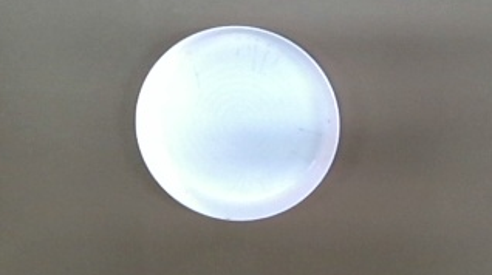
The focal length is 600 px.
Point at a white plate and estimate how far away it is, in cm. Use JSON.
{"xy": [237, 110], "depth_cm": 55.7}
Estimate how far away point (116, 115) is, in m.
0.560
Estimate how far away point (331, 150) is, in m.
0.550
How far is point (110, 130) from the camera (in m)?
0.564
